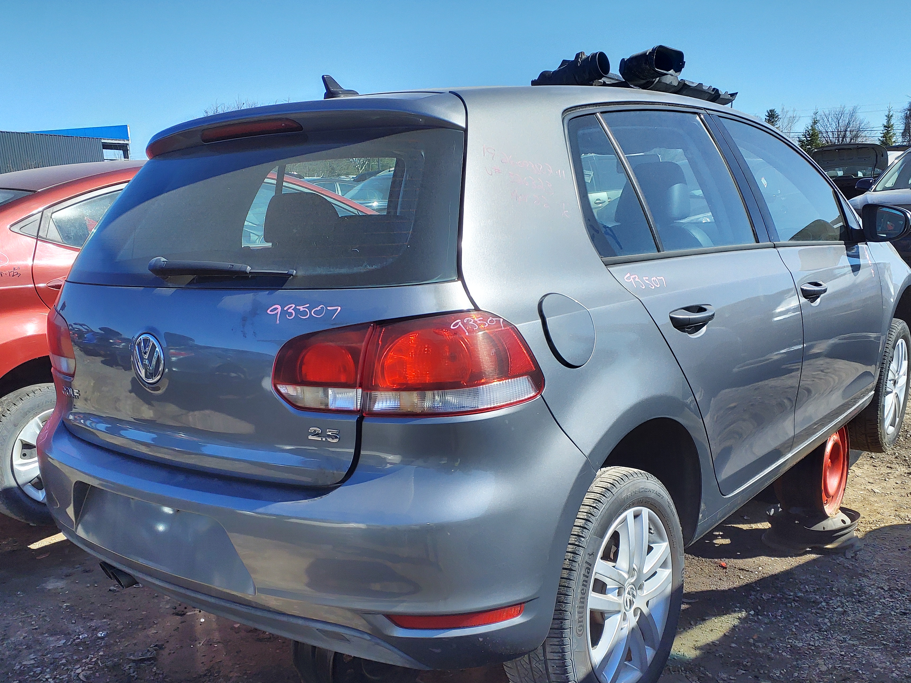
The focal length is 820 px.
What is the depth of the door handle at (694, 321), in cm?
192.0
